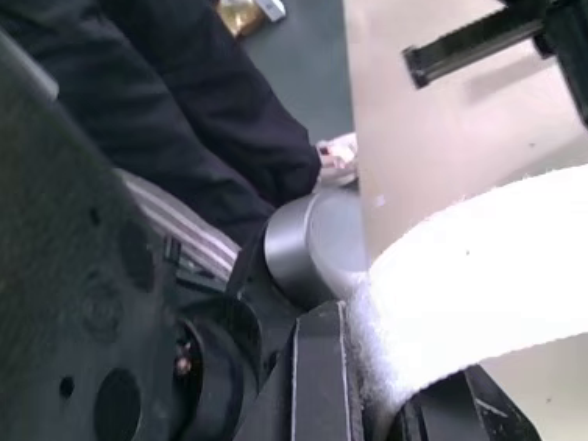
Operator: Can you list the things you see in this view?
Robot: I can see a fuzzy-edged piece of material, a pale flat surface, a silver cylindrical part, black mechanical parts, and a person's legs in dark trousers.
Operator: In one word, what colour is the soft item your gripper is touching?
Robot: White
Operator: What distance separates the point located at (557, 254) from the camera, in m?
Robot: It's about 0.07 meters away.
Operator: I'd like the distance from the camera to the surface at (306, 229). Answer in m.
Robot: That's 0.40 meters.
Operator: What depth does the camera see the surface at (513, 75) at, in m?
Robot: Estimated at 0.25 meters.
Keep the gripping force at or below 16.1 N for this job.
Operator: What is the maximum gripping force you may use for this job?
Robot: The maximum gripping force is 16.1 N.
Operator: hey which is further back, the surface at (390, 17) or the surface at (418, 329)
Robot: Probably the surface at (390, 17).
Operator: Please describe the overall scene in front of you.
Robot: Black mechanical parts fill the lower left, with a soft, curved piece of material at the gripper over a pale flat surface. Someone in dark trousers is beside that surface, with a grey floor below. A black bar-shaped object reaches in at the upper right.
